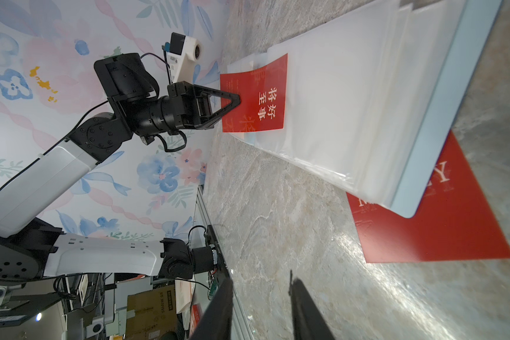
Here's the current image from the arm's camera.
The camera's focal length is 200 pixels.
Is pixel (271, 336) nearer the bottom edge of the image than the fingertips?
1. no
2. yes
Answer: 2
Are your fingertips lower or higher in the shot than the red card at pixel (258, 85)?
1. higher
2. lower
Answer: 2
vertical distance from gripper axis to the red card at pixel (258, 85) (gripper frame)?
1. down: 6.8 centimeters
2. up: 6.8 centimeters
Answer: 2
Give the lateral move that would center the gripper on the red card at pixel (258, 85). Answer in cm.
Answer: left: 1.4 centimeters
